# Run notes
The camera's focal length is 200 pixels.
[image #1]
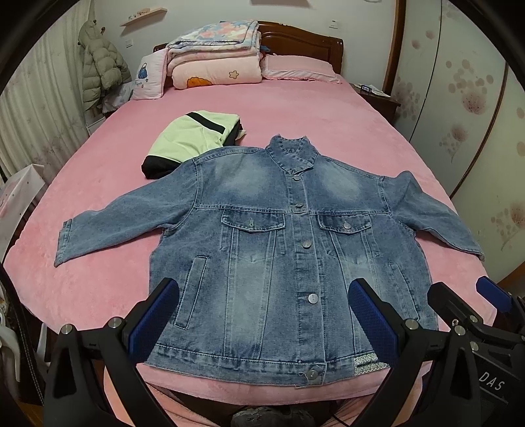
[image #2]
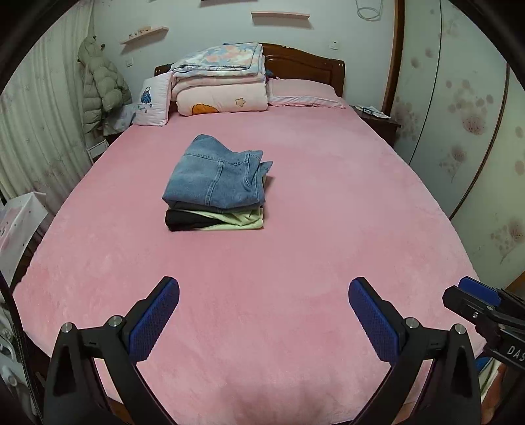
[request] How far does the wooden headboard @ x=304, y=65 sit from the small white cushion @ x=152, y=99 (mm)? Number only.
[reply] 1310
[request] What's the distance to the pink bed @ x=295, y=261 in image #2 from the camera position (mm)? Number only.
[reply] 467
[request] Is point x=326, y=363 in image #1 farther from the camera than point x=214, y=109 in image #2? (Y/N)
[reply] N
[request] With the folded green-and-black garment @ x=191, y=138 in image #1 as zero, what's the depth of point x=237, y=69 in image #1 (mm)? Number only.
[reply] 487
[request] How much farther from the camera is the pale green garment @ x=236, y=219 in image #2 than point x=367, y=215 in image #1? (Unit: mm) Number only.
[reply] 105
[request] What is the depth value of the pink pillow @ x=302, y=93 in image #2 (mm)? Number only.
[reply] 1352
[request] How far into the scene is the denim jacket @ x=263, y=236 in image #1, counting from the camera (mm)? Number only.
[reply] 393
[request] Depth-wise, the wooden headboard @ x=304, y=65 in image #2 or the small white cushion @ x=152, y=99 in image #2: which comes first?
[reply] small white cushion
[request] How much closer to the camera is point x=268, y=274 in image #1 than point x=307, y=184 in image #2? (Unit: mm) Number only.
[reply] 350
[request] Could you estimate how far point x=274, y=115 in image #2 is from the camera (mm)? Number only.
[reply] 1184
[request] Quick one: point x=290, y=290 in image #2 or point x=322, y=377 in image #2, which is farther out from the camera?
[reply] point x=290, y=290 in image #2
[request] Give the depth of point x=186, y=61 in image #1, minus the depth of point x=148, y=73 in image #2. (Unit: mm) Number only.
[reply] -423
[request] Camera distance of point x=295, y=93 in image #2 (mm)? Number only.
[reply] 1354
